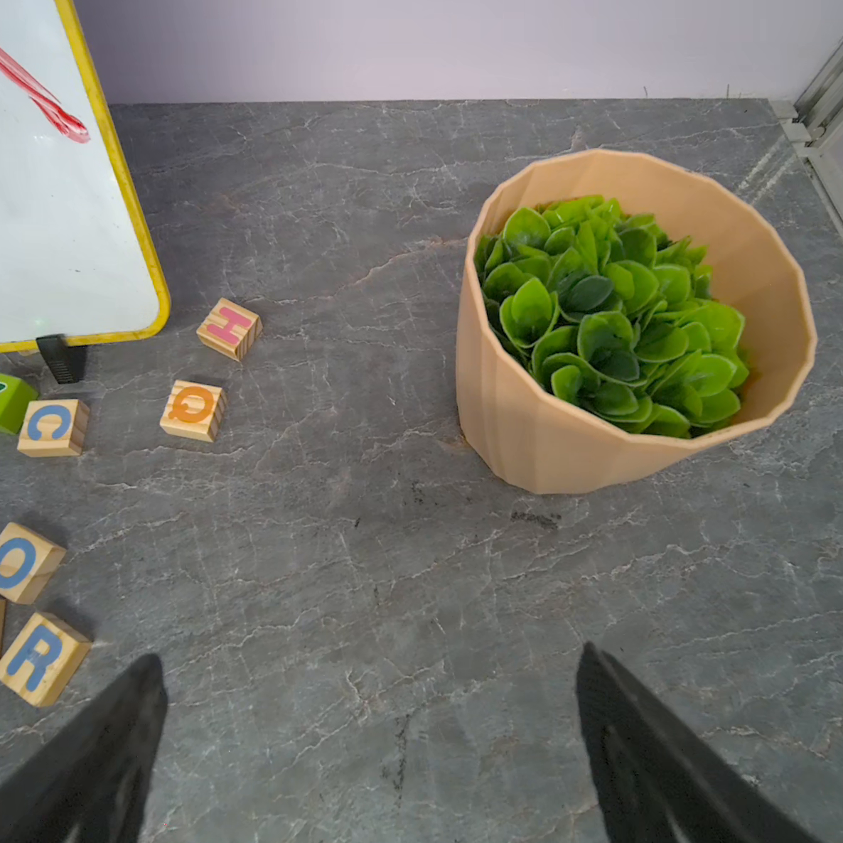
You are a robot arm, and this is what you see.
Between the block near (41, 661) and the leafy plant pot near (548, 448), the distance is 25.8 centimetres.
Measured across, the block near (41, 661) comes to 3.3 centimetres.
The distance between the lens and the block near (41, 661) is 23.4 centimetres.
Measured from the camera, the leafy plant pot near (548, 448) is 19.9 centimetres away.
